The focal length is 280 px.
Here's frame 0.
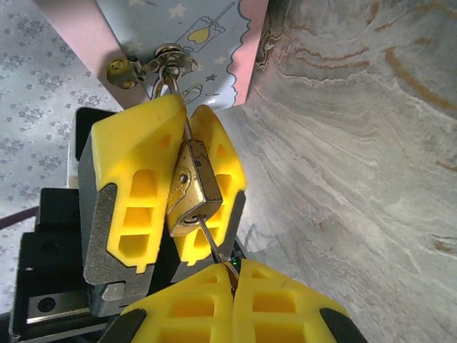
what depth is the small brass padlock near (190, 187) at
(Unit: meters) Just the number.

0.096

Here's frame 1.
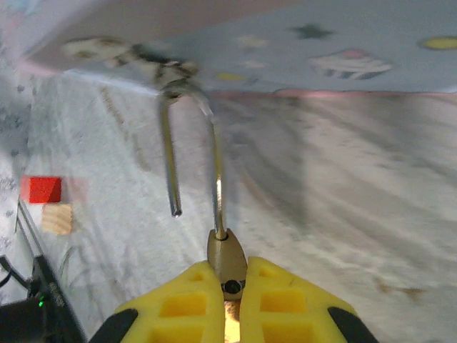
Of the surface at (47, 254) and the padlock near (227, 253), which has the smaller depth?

padlock near (227, 253)

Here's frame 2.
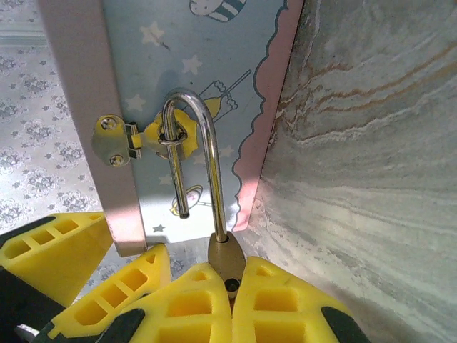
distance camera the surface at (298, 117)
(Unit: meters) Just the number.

0.099

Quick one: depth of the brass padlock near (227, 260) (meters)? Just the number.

0.090

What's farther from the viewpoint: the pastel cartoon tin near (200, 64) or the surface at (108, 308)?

surface at (108, 308)

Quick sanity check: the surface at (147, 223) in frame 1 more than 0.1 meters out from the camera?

Yes.

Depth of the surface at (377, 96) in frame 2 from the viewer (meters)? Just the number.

0.064

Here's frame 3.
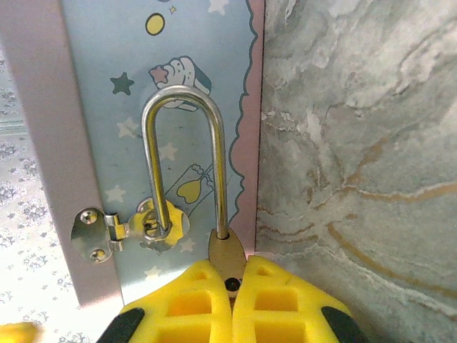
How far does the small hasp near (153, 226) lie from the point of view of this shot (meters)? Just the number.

0.097

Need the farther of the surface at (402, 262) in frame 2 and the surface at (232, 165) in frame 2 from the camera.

surface at (232, 165) in frame 2

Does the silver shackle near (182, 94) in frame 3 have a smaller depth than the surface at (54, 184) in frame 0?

Yes.

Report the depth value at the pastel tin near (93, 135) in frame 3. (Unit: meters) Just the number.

0.081

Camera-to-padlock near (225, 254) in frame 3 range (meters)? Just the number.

0.091

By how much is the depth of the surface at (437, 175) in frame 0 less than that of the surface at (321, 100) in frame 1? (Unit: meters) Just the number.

0.031

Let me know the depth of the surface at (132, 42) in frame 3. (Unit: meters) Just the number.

0.076

